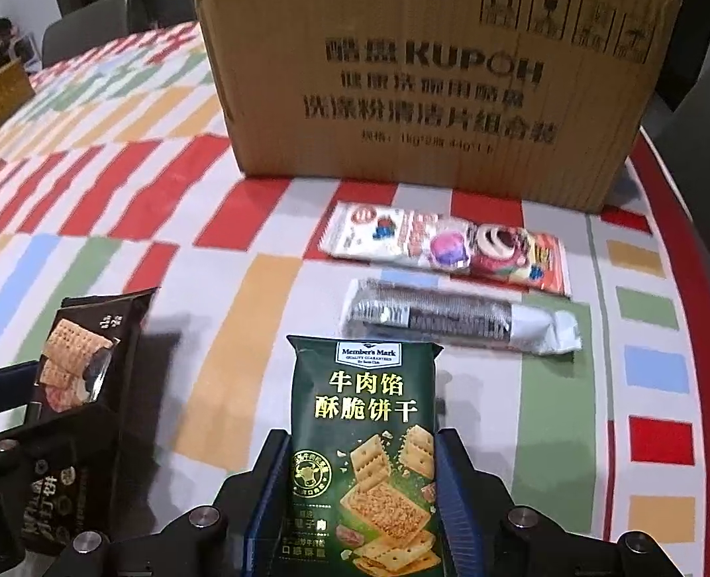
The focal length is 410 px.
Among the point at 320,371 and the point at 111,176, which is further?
the point at 111,176

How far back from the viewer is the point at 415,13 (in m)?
0.152

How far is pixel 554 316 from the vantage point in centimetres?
17.3

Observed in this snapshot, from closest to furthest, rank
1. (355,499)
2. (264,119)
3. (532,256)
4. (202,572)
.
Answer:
(202,572) → (355,499) → (532,256) → (264,119)

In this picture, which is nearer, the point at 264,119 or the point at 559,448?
the point at 559,448

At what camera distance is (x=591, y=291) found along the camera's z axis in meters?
0.188

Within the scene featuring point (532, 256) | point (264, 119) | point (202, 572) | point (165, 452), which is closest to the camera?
point (202, 572)

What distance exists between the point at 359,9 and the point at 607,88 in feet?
0.399

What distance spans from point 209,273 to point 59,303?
0.107 meters

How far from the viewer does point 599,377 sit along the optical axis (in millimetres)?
160

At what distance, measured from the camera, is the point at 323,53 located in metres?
0.177

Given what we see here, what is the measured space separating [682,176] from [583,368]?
66.2cm

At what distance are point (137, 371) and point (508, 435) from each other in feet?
0.562

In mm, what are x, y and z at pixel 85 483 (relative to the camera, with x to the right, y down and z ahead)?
(-95, 65, 107)

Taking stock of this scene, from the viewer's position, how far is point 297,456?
0.110 meters

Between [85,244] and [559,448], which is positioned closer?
[559,448]

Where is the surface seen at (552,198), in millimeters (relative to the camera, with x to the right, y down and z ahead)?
(117, -56, 221)

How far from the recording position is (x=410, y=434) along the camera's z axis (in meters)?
0.112

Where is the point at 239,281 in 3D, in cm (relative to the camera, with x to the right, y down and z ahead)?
(-5.9, -0.4, 20.4)

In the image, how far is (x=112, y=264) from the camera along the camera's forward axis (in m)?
0.221

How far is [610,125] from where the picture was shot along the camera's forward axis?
0.554 feet

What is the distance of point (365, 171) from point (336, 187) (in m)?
0.020

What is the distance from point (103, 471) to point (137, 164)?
0.257m
